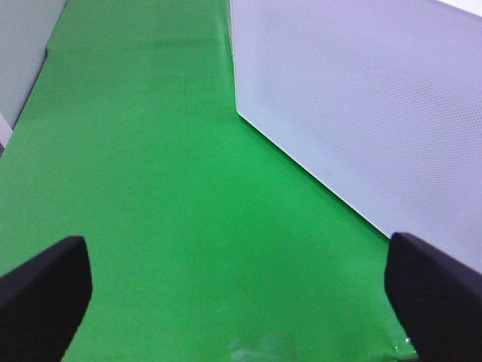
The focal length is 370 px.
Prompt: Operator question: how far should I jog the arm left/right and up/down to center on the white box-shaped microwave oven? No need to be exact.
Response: right by 112 millimetres, then up by 19 millimetres

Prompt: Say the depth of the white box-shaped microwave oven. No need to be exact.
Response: 326 millimetres

